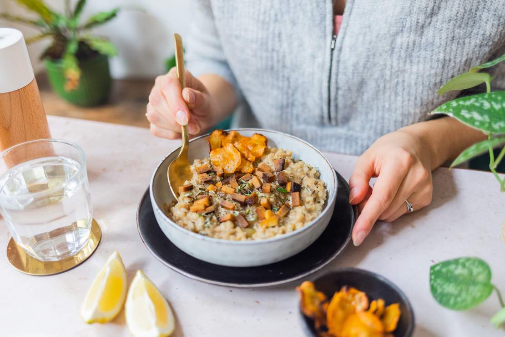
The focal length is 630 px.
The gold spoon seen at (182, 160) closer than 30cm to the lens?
No
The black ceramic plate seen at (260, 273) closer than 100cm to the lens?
Yes
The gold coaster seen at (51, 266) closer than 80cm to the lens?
Yes
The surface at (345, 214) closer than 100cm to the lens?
Yes
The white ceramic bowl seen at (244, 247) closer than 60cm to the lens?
Yes
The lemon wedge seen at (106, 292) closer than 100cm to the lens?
Yes
